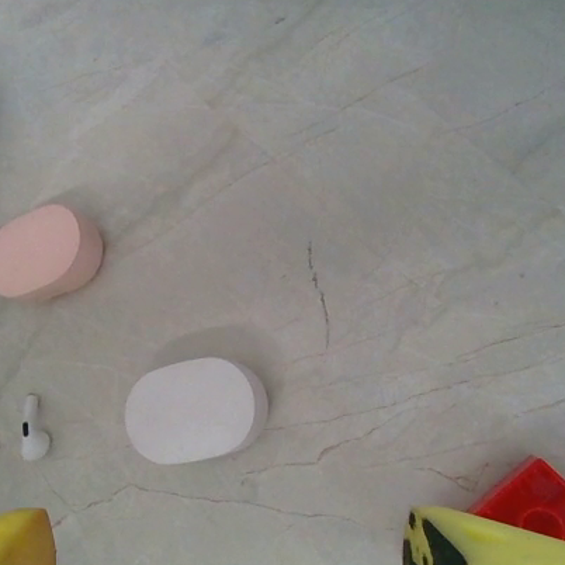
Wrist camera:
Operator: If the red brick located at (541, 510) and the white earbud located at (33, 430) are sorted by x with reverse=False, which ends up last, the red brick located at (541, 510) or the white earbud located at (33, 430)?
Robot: the red brick
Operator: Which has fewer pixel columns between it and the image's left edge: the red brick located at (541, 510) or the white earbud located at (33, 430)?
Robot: the white earbud
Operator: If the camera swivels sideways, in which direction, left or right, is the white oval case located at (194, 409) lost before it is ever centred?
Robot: right
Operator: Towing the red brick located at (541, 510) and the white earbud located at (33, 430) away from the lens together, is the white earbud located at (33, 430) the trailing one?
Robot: no
